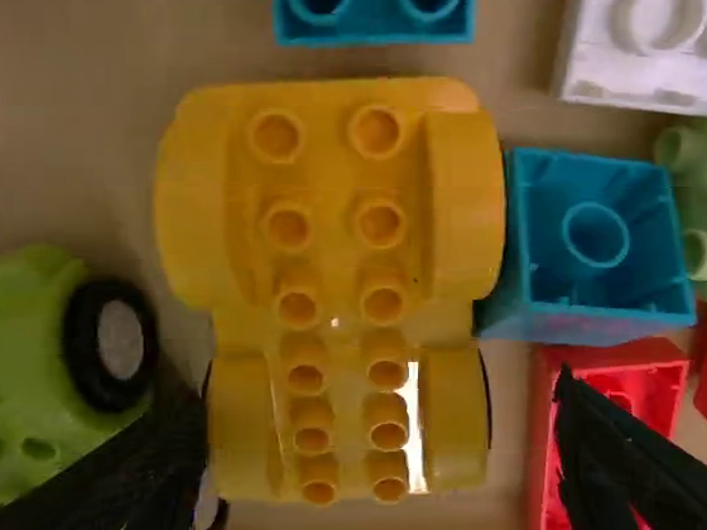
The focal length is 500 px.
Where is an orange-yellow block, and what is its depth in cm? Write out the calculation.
Location: (330, 213)
Endpoints: (178, 294), (490, 288)
Apparent span = √((490 - 178)² + (294 - 288)²) = 312 px
True span ≈ 5.5 cm
Depth = focal length · true span / apparent span = 500 · 5.5 / 312 = 8.8 cm
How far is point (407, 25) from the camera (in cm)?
8.0
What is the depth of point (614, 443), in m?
0.070
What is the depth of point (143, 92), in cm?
10.2
